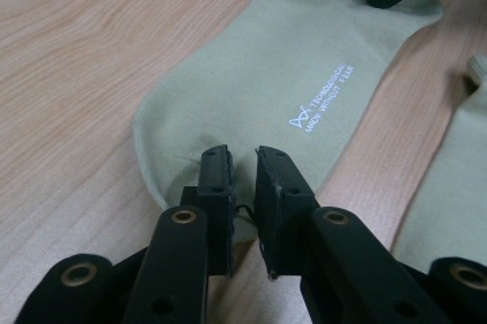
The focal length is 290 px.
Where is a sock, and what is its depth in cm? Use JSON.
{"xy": [273, 88], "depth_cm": 12.1}
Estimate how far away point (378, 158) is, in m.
0.125
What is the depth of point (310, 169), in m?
0.114
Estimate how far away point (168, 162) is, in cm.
9.9
